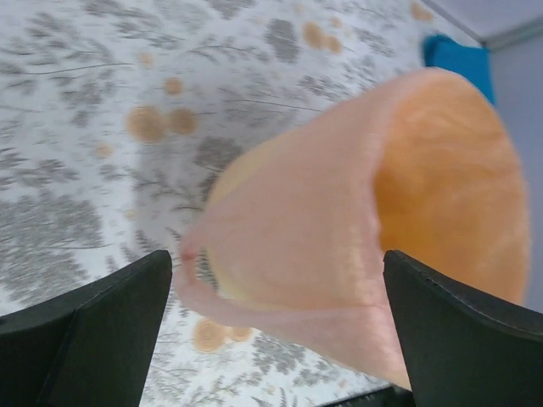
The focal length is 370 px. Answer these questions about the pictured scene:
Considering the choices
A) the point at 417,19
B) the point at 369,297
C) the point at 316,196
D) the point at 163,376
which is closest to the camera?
the point at 369,297

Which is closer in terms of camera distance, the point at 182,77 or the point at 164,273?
the point at 164,273

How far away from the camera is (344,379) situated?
20.60 inches

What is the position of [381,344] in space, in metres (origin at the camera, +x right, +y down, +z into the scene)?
(0.061, 0.078, 0.198)

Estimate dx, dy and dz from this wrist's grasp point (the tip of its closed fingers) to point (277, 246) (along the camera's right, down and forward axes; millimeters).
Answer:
(1, 8, 91)

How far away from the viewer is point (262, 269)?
0.251m

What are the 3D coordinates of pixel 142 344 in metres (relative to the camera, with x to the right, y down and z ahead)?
(-0.042, 0.046, 0.119)

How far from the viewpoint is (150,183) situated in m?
0.383

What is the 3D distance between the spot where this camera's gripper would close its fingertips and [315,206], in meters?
0.076

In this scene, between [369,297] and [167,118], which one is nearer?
[369,297]

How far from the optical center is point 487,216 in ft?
1.072

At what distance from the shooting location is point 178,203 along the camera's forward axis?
1.305 ft

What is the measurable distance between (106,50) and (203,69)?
103mm

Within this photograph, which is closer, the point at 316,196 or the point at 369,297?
the point at 369,297

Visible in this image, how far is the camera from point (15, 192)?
1.041 ft

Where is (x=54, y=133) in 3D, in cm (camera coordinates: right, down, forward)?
(-19.7, -6.3, 33.7)

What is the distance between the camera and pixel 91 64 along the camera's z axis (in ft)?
1.171

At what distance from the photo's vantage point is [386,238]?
40.9 centimetres

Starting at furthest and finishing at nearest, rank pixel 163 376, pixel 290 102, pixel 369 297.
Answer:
pixel 290 102, pixel 163 376, pixel 369 297

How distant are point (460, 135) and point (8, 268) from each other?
400 mm

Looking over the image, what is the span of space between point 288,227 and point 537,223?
767 millimetres

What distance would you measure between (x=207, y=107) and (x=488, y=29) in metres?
0.765

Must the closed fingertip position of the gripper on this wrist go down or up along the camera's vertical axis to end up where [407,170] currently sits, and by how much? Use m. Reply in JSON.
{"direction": "up", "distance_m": 0.054}

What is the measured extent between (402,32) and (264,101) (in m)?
0.355

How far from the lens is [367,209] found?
200mm

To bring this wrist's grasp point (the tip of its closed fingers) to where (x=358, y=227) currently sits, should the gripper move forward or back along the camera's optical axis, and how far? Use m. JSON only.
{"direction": "forward", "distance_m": 0.050}

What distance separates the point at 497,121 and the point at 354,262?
206mm
